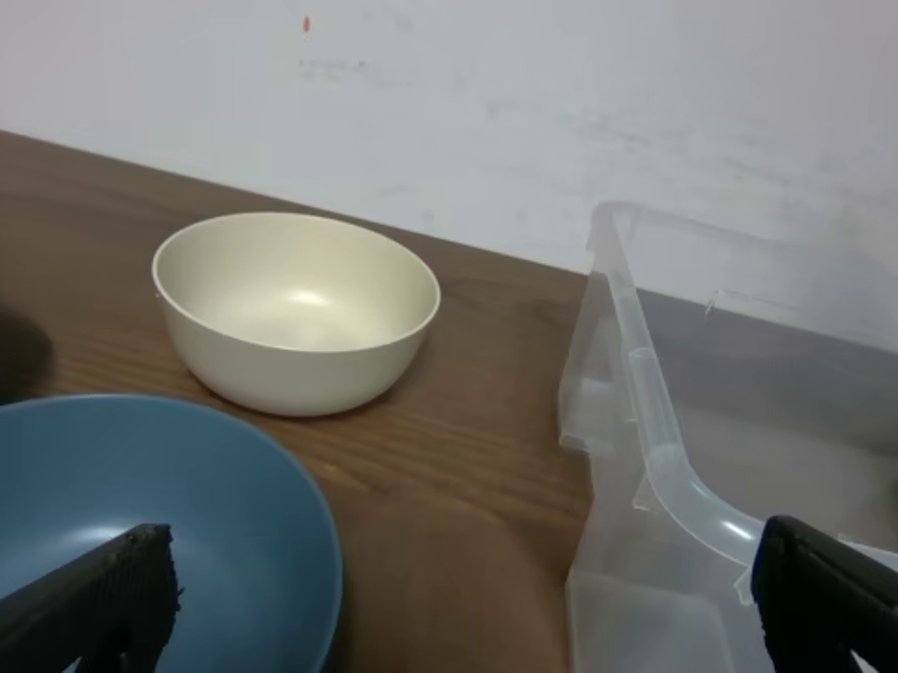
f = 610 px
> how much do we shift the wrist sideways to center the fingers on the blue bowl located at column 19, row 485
left: 17.3 centimetres
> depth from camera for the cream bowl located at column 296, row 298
44.6 centimetres
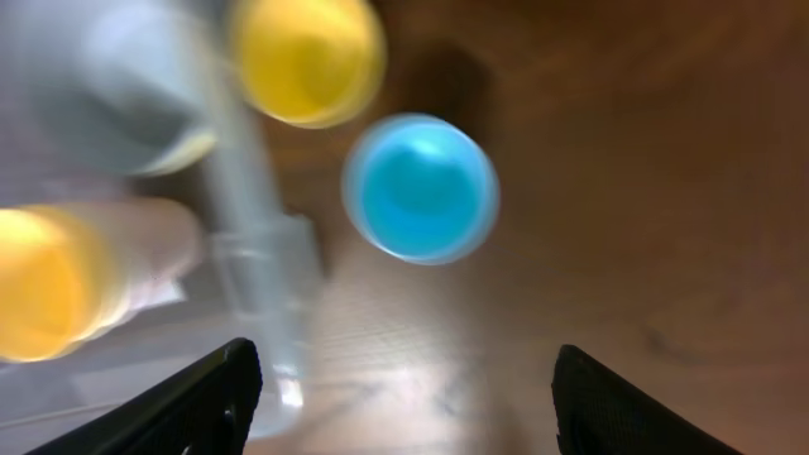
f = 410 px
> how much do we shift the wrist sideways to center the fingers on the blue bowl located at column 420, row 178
right: 1.2 centimetres
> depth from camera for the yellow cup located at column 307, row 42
26.4 centimetres
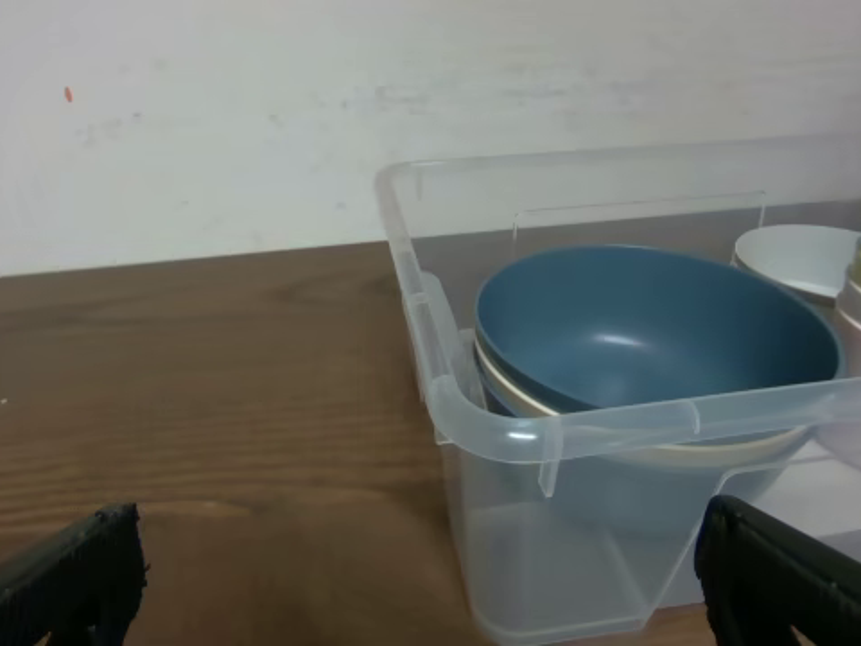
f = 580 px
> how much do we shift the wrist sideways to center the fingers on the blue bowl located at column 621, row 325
right: 12.9 centimetres
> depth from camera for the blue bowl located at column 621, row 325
35.3 centimetres
